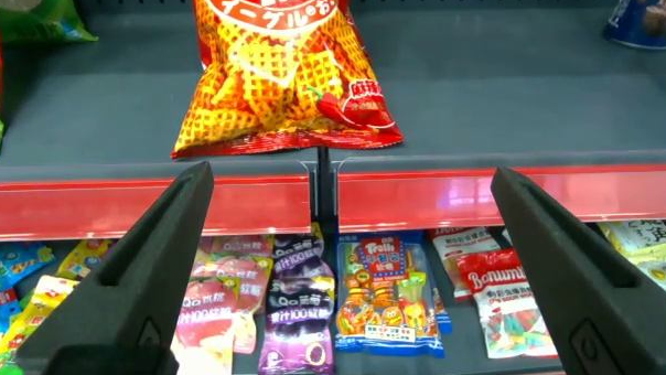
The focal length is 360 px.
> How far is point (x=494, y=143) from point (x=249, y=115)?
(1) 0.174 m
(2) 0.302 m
(1) 0.174 m
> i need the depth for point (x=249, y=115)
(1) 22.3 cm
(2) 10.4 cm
(1) 22.3 cm
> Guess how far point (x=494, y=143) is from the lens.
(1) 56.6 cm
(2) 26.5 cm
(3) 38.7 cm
(2) 26.5 cm
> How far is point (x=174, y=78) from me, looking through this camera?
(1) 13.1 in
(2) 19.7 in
(1) 13.1 in
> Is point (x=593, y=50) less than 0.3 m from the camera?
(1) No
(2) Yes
(1) No
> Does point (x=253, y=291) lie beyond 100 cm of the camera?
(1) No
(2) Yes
(1) No
